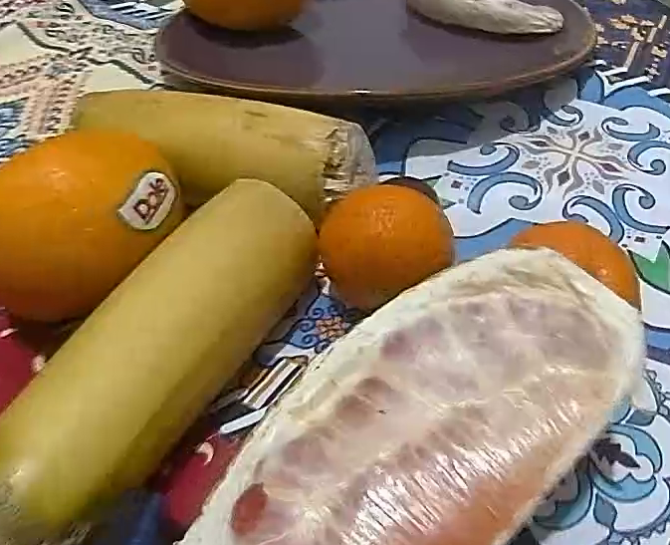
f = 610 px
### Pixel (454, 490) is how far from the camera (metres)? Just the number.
0.095

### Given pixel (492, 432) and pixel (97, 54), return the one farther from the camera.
pixel (97, 54)

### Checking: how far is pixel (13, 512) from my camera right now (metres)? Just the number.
0.101

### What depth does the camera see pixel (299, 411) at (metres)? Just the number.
0.110

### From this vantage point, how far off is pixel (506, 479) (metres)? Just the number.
0.095

